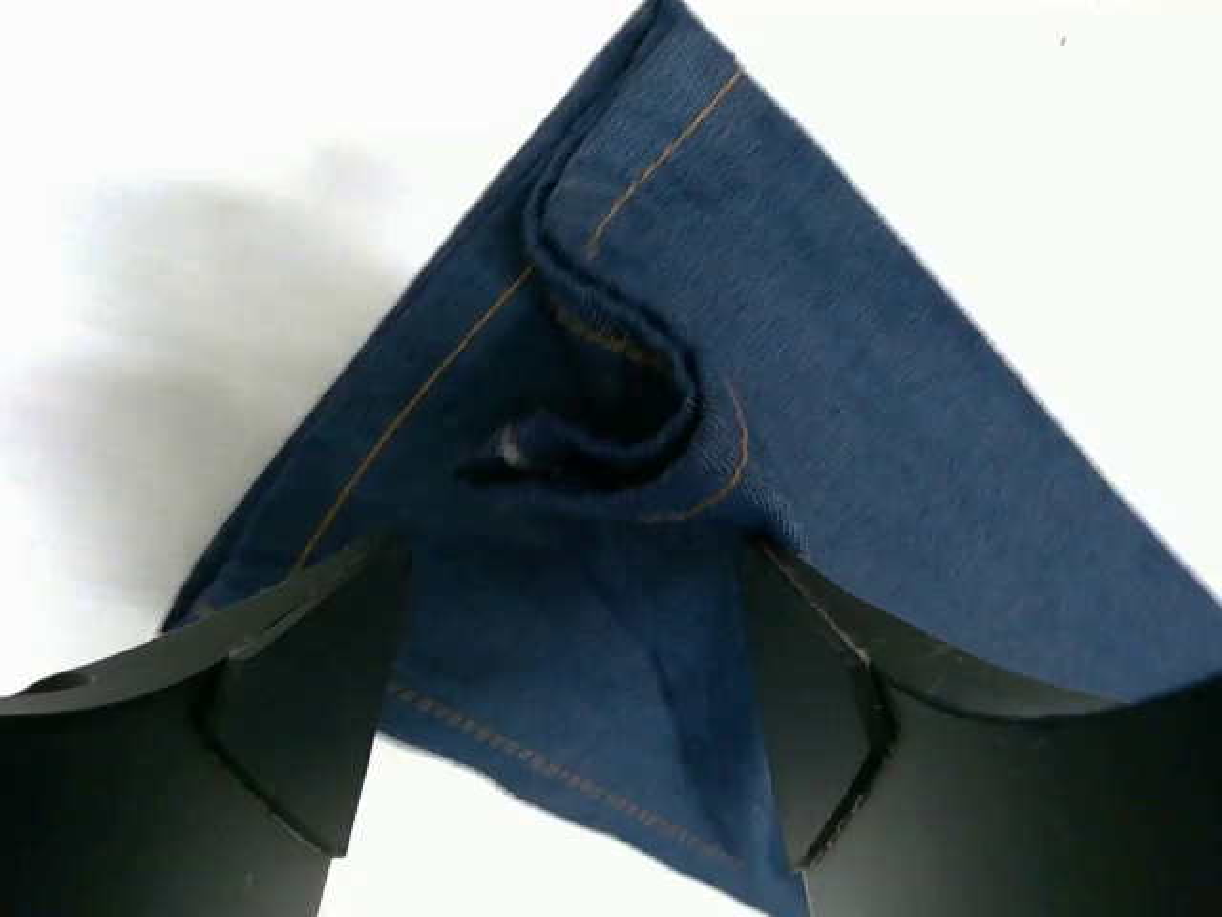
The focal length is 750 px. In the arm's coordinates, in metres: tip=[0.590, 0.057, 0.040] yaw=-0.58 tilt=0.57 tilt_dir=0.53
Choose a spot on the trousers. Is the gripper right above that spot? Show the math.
Trousers: pixel (860, 383)
Spot straight below the gripper: (551, 514)
Gap right in the picture ≈ 0.077 m
Gap up in the picture ≈ 0.023 m
Picture right, in the arm's axes = (cos(yaw), sin(yaw)) = (cos(-0.58), sin(-0.58)) = (0.836, -0.548)
Picture up, in the arm's axes = (-sin(yaw), cos(yaw)) = (0.548, 0.836)
Move = gap right × picture right + gap up × picture up = 0.077 × (0.836, -0.548) + 0.023 × (0.548, 0.836) = (0.077, -0.023) m
Goal = tip + move = (0.590, 0.057) + (0.077, -0.023) = (0.667, 0.034) m
Length of the move = √(0.077² + (-0.023)²) = 0.080 m
Lined up (within 0.02 m)? 0.080 ≥ 0.02, so no
